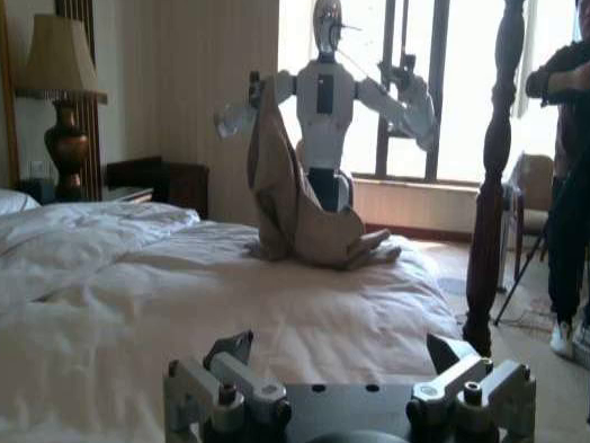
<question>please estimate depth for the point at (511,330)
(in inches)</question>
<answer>It's about 90.2 in away.</answer>
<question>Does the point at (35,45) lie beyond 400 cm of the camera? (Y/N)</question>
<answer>N.</answer>
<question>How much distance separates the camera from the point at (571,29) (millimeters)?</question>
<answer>Maybe 3775 mm.</answer>
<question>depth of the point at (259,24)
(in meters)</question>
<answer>Around 3.418 m.</answer>
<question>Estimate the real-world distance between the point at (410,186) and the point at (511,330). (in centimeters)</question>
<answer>I get 227.2 cm.</answer>
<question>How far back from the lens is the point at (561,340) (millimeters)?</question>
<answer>Looks like 2044 mm.</answer>
